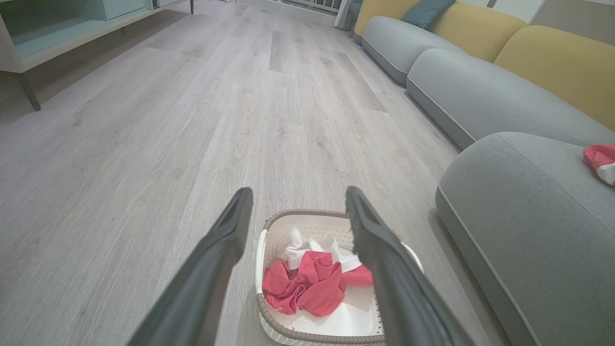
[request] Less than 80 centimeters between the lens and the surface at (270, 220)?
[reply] yes
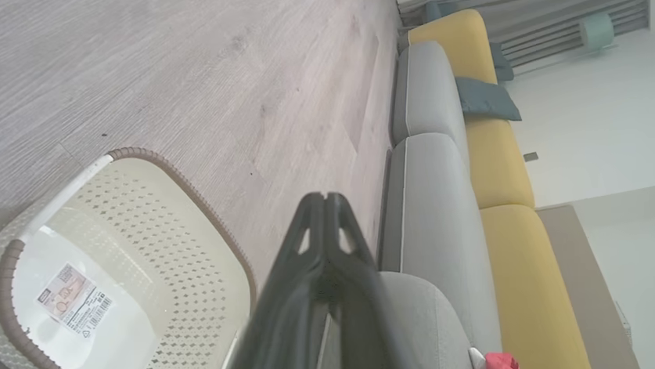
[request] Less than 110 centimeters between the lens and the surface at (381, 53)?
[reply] no
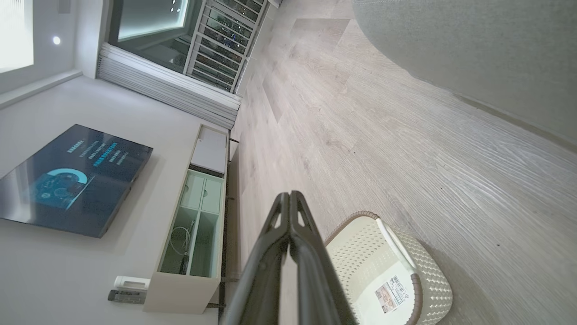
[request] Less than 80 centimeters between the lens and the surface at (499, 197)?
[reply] yes
